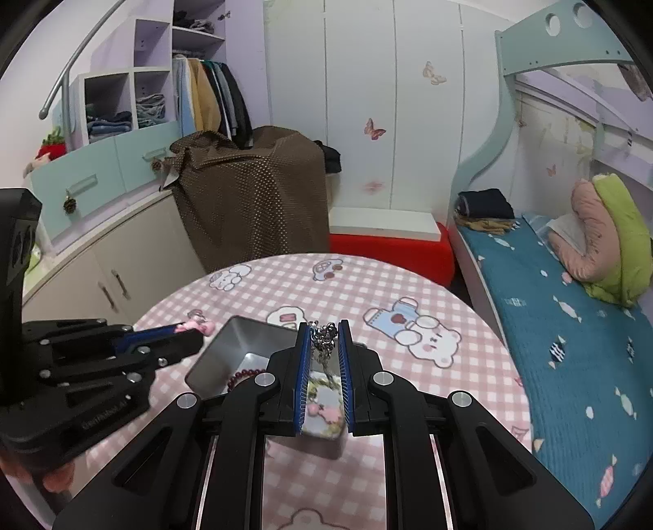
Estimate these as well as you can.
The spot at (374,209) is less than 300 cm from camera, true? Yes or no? Yes
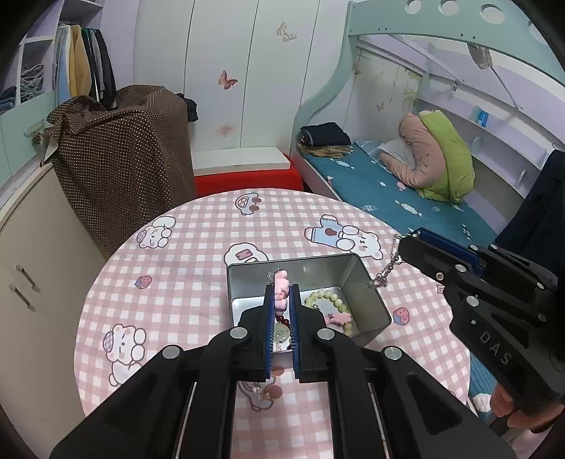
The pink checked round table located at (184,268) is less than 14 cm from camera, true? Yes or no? No
